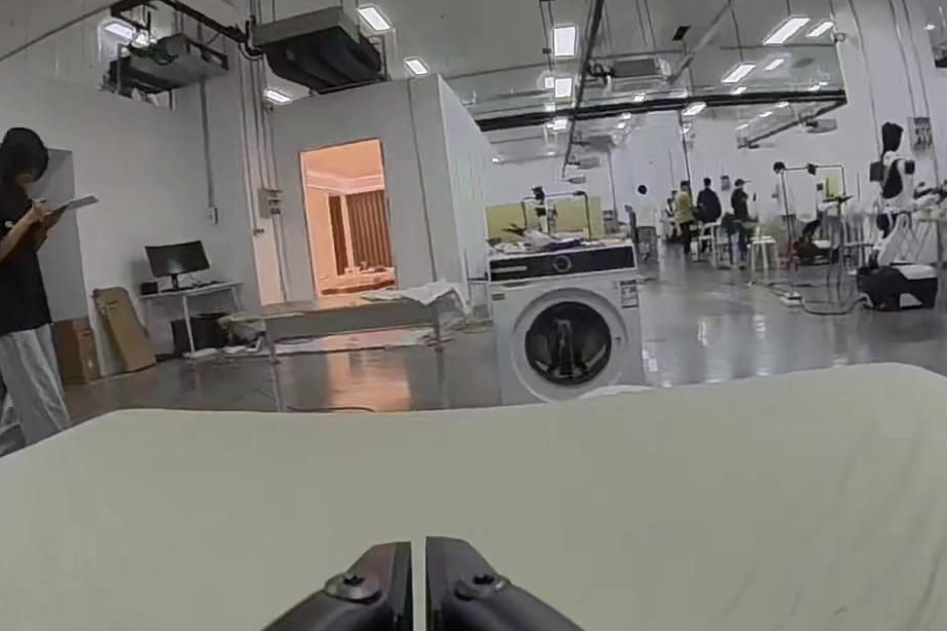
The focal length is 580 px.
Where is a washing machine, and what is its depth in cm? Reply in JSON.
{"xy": [567, 305], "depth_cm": 230.6}
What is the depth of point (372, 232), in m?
7.797
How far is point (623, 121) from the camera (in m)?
8.287
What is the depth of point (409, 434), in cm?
112.7
